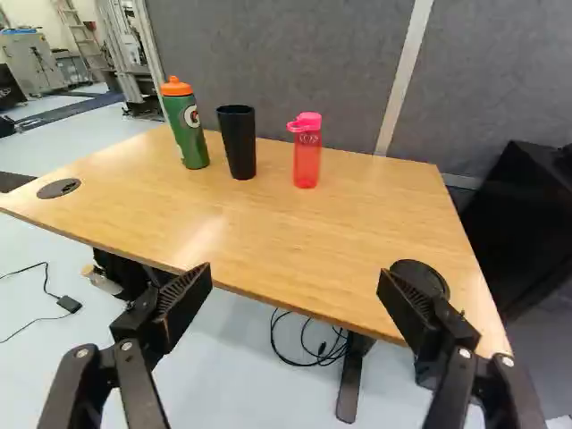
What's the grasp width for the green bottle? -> 7.4 centimetres.
